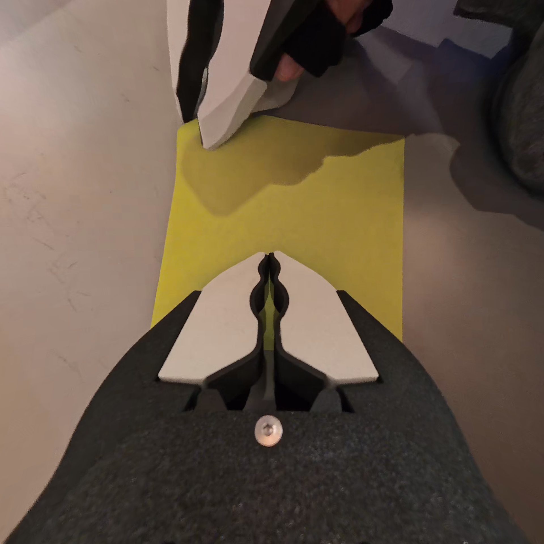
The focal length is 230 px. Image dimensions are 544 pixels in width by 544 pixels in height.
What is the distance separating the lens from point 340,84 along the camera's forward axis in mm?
167

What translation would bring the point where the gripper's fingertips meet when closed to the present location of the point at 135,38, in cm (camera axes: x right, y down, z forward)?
(-9.9, -16.2, 2.5)

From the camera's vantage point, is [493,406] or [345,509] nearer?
[345,509]

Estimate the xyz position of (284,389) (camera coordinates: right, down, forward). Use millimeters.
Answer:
(7, 70, 136)

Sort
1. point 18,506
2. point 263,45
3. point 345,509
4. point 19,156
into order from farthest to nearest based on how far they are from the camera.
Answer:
point 19,156 > point 18,506 > point 263,45 > point 345,509

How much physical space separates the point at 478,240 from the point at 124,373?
8.09 inches

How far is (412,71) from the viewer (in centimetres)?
17.0

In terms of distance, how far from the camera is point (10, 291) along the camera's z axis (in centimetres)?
13.9

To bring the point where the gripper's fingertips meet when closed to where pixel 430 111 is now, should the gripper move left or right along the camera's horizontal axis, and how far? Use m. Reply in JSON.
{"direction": "right", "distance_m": 0.116}

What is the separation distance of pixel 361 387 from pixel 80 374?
157 millimetres

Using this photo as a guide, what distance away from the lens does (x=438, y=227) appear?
0.501ft

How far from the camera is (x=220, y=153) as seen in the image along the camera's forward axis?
0.515ft

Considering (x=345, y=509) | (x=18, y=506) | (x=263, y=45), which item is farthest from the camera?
(x=18, y=506)

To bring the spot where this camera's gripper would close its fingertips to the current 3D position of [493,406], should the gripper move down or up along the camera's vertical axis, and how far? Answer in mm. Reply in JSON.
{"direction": "down", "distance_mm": 90}

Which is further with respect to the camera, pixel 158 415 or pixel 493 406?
pixel 493 406

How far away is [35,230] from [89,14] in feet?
0.550

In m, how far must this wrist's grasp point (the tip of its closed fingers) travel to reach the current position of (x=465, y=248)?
0.130

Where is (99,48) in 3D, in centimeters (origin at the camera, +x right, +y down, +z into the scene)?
(-12.6, -16.2, 16.6)

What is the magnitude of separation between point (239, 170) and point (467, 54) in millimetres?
195

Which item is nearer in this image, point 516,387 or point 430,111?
point 516,387

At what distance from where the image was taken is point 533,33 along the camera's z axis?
14.1 cm

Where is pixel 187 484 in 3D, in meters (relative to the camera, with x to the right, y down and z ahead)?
(-0.016, 0.039, 0.042)

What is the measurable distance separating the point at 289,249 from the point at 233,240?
1.46 inches

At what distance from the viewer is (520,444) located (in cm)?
13.3

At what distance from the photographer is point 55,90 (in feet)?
0.525

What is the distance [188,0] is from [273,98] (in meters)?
0.057

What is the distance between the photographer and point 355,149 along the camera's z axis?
0.160m
